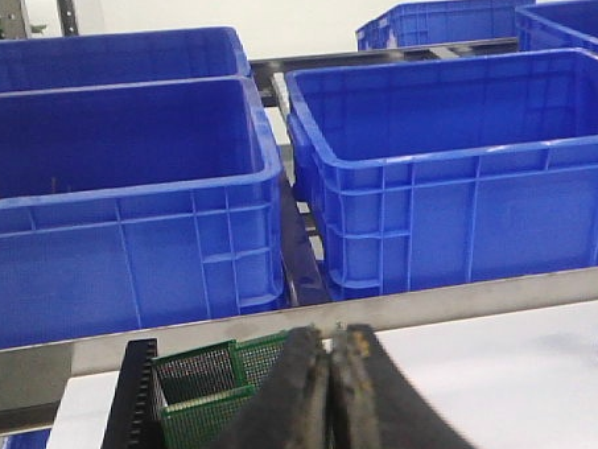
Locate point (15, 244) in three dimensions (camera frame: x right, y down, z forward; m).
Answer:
(-0.242, 0.017, 0.567)

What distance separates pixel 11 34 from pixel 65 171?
0.866m

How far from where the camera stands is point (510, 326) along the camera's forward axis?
641mm

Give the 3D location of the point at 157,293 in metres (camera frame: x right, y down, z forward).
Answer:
(-0.132, 0.065, 0.616)

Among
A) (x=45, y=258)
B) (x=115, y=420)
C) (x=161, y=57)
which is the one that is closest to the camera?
(x=115, y=420)

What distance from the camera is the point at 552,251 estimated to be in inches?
26.32

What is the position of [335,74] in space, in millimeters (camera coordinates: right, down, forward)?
(49, -198, 855)

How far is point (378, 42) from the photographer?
210.5cm

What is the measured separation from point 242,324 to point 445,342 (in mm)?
198

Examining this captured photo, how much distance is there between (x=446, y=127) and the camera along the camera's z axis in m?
0.908

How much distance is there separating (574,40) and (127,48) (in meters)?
0.708

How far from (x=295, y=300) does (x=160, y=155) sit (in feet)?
1.056

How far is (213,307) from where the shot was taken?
632 mm

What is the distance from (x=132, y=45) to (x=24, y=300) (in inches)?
23.40

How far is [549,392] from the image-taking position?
0.535 meters

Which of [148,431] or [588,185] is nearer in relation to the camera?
[148,431]

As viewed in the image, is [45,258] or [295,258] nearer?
[45,258]

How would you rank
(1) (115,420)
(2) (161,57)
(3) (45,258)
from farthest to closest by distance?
(2) (161,57)
(3) (45,258)
(1) (115,420)

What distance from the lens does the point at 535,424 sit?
0.500 meters

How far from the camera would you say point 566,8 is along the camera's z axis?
1194 mm

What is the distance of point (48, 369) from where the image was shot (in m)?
0.621

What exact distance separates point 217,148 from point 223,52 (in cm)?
29.0

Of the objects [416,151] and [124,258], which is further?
[416,151]
